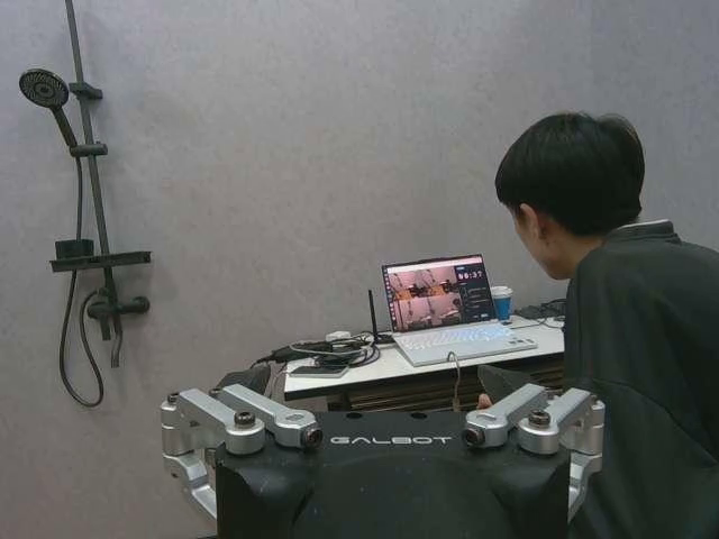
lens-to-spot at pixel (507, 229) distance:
5.4ft
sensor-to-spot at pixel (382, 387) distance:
3.7ft
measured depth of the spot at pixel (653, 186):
4.8ft
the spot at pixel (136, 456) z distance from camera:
5.2ft
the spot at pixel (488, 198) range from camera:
5.4ft
